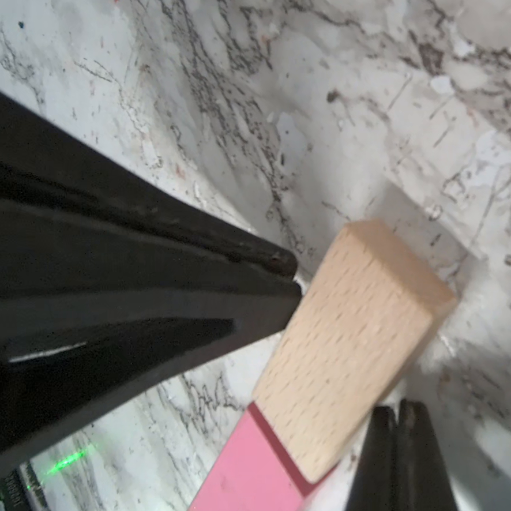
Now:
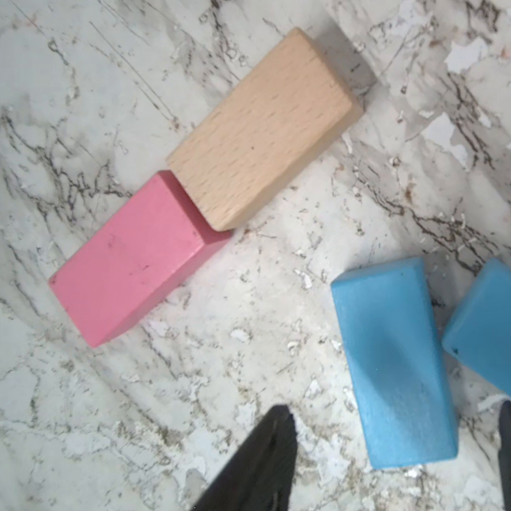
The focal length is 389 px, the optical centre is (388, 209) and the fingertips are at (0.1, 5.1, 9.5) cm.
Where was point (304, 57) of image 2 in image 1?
[361, 261]
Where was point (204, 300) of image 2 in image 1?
out of view
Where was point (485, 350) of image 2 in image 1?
out of view
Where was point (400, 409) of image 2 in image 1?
out of view
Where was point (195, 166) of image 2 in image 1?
[277, 403]
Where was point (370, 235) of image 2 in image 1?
[509, 476]
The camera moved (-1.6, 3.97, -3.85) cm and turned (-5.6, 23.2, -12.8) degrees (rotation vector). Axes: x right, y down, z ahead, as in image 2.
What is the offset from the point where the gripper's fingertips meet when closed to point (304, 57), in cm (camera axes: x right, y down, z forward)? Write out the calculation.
Match in image 1: (361, 261)
Lens distortion: small, but non-square pixels can throw off triangulation
Estimated depth ≈ 11.6 cm
Right of the camera ≈ -2.5 cm
Down from the camera ≈ -4.2 cm
From the fingertips = (right, down, depth) - fingertips = (-2.5, -4.2, 11.6) - (0.1, 5.1, 9.5) = (-2.6, -9.3, 2.1) cm
Between the fingers? no
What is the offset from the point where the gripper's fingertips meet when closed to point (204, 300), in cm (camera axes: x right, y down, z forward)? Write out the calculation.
Match in image 1: out of view, so can't triangulate
Estimated depth ≈ 14.6 cm
Right of the camera ≈ -6.9 cm
Down from the camera ≈ 3.2 cm
From the fingertips = (right, down, depth) - fingertips = (-6.9, 3.2, 14.6) - (0.1, 5.1, 9.5) = (-7.0, -1.9, 5.1) cm
Between the fingers? no
